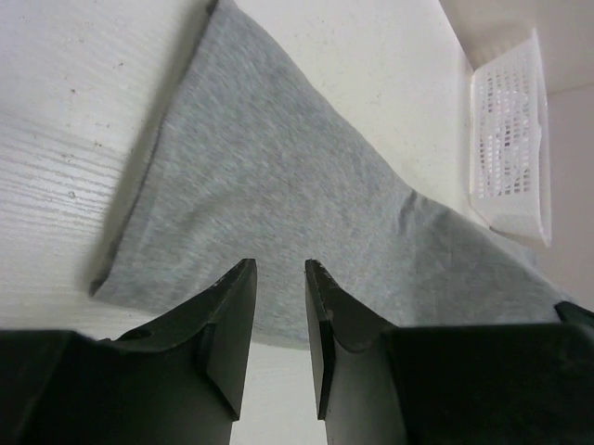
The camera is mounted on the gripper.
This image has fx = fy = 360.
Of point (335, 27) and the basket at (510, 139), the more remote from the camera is the basket at (510, 139).
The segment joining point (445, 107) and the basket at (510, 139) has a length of 139 mm.
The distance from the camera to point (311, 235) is 275 mm.
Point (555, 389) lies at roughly 30 mm from the camera.
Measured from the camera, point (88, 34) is 162 mm away.
